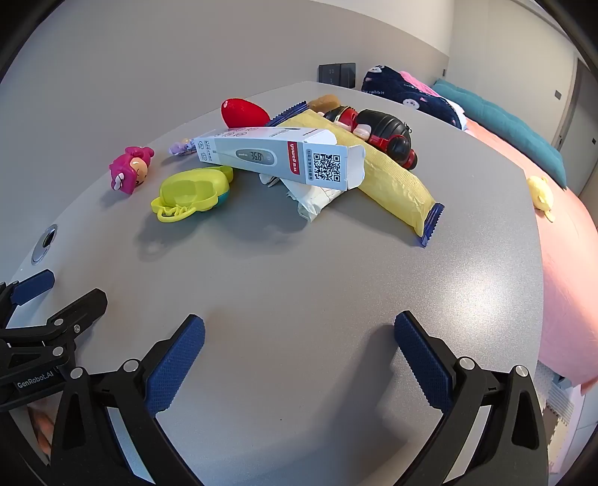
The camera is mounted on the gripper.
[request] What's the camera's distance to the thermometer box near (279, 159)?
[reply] Roughly 13.3 centimeters.
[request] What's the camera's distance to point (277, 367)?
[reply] Roughly 9.7 centimeters.
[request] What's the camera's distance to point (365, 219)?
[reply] Roughly 15.2 centimeters.
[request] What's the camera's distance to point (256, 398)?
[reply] Roughly 8.8 centimeters.
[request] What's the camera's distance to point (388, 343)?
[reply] Roughly 10.2 centimeters.
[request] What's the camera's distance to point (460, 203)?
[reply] Roughly 16.6 centimeters.
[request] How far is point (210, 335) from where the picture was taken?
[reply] Roughly 10.5 centimeters.
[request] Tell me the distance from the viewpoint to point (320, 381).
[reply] Roughly 9.2 centimeters.
